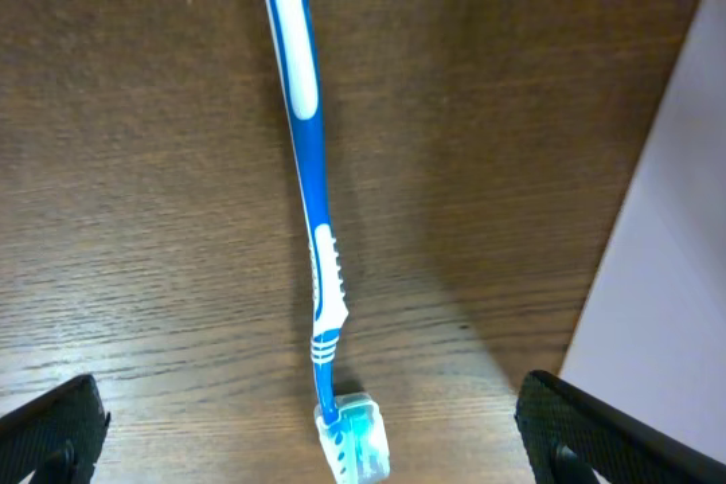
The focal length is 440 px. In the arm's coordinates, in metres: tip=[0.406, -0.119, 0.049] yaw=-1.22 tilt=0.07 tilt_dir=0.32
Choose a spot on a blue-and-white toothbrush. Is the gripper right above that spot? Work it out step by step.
Blue-and-white toothbrush: pixel (348, 418)
Where the gripper would land: (313, 294)
Offset right in the picture ≈ 0.013 m
Offset up in the picture ≈ -0.052 m
Picture right, in the arm's axes = (cos(yaw), sin(yaw)) = (cos(-1.22), sin(-1.22)) = (0.344, -0.939)
Picture up, in the arm's axes = (-sin(yaw), cos(yaw)) = (0.939, 0.344)
Move = offset right * picture right + offset up * picture up = 0.013 * (0.344, -0.939) + (-0.052) * (0.939, 0.344) = (-0.044, -0.030) m
New position = tip + move = (0.406, -0.119) + (-0.044, -0.030) = (0.362, -0.149) m
Length of the move = sqrt((-0.044)^2 + (-0.030)^2) = 0.053 m
Lined up (within 0.02 m)? 0.053 >= 0.02, so no
